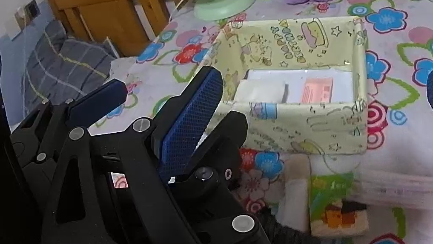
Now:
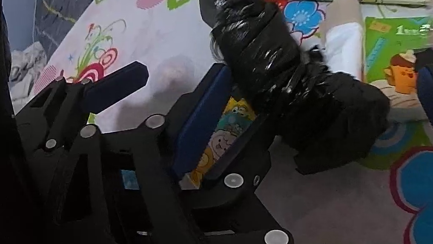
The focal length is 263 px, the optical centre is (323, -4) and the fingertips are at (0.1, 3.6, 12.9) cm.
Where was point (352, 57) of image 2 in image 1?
[301, 205]
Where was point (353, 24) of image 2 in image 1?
[302, 179]
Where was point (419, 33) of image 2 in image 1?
[346, 186]
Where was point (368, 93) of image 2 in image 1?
[305, 242]
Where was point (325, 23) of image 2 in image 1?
[284, 173]
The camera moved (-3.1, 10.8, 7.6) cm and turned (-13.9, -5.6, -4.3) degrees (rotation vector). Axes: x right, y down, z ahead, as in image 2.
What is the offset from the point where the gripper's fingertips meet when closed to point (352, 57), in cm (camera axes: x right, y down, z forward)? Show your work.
In image 1: (301, 205)
Lens distortion: too large to triangulate
Depth by eye ≈ 16.6 cm
Right of the camera ≈ 1.9 cm
Down from the camera ≈ 4.0 cm
Offset = (right, down, depth) - fingertips = (1.9, 4.0, 16.6) - (0.1, 3.6, 12.9) = (1.8, 0.4, 3.7) cm
If I closed now, would that point be between the fingertips? no
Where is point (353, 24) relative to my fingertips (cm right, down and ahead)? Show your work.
In image 1: (302, 179)
Lens distortion: too large to triangulate
Depth by eye ≈ 18.8 cm
Right of the camera = (x - centre x) * depth / focal length = (353 - 323) * 18.8 / 263 = 2.1 cm
Down from the camera = (y - centre y) * depth / focal length = (24 - (-4)) * 18.8 / 263 = 2.0 cm
Offset = (right, down, depth) - fingertips = (2.1, 2.0, 18.8) - (0.1, 3.6, 12.9) = (2.0, -1.6, 5.9) cm
If I closed now, would that point be between the fingertips? no
